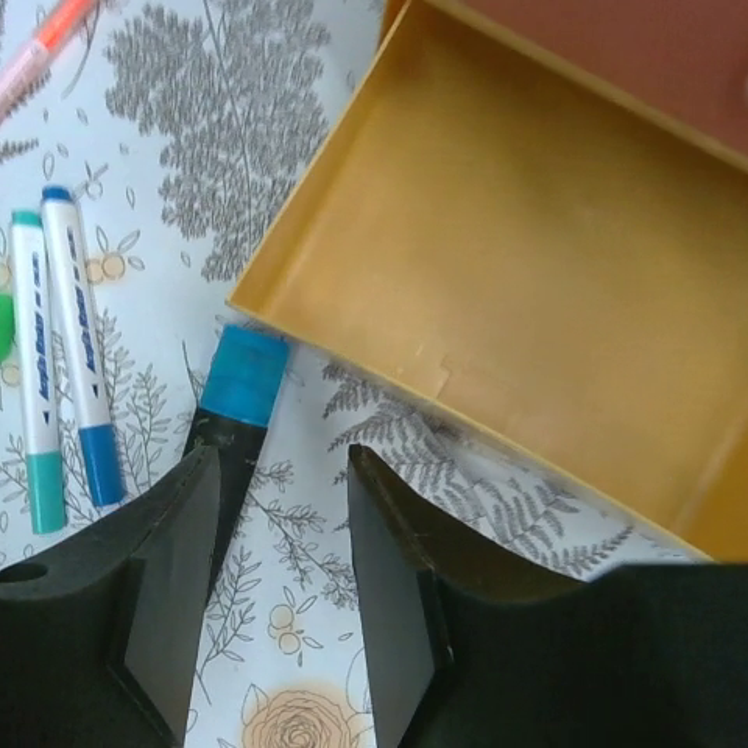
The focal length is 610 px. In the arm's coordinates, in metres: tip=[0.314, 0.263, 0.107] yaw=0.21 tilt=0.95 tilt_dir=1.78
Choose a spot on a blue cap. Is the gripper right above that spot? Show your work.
Blue cap: pixel (250, 359)
Spot straight below the gripper: (286, 447)
Offset right in the image ≈ -0.013 m
Offset up in the image ≈ 0.032 m
Image right, in the arm's axes = (cos(yaw), sin(yaw)) = (cos(0.21), sin(0.21)) = (0.978, 0.208)
Image up, in the arm's axes = (-sin(yaw), cos(yaw)) = (-0.208, 0.978)
Move = offset right × image right + offset up × image up = -0.013 × (0.978, 0.208) + 0.032 × (-0.208, 0.978) = (-0.019, 0.029) m
New position = tip + move = (0.314, 0.263) + (-0.019, 0.029) = (0.295, 0.292) m
Length of the move = √((-0.019)² + 0.029²) = 0.035 m
Lined up (within 0.02 m)? 0.035 ≥ 0.02, so no
